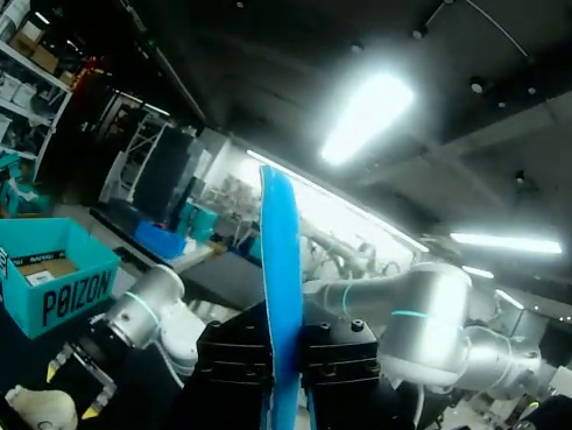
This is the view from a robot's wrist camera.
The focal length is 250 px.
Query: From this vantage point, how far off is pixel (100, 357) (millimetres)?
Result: 284 millimetres
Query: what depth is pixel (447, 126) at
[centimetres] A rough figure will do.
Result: 244 centimetres
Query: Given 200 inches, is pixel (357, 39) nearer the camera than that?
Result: yes
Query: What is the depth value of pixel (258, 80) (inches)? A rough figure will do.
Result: 149 inches
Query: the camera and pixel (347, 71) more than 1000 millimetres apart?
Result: yes
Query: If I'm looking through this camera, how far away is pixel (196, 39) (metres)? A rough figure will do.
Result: 3.06 metres
